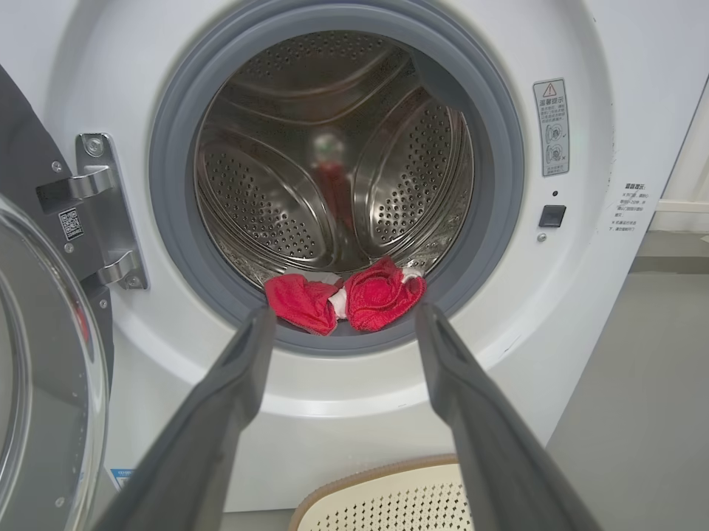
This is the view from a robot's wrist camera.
Input: Which one is closer up, the surface at x=14, y=164 or the surface at x=622, y=80?
Output: The surface at x=14, y=164.
Input: How far off is the surface at x=545, y=426 from whoever took this picture? Report lengths in cm. Say it as you would aloud.
Output: Forty-eight centimetres.
Input: Tell me the distance from the viewpoint to the surface at x=173, y=181. Report lengths in cm. Say it as you would aloud.
Output: Thirty centimetres.
Input: Estimate the camera's range to the surface at x=630, y=359. Report lengths in cm. Say it as you would aloud.
Output: Eighty-four centimetres.
Input: Estimate depth: the surface at x=544, y=401. Report lengths in cm. Say it as you would aloud.
Output: Forty-five centimetres.
Input: Say the depth of the surface at x=5, y=63. Report lengths in cm. Say it as you would aloud.
Output: Twenty-two centimetres.
Input: If you measured straight from the surface at x=5, y=63 to the surface at x=545, y=426 with a ruler, what would you get? Report lengths in cm. Say it as you would aloud.
Output: Sixty-five centimetres.
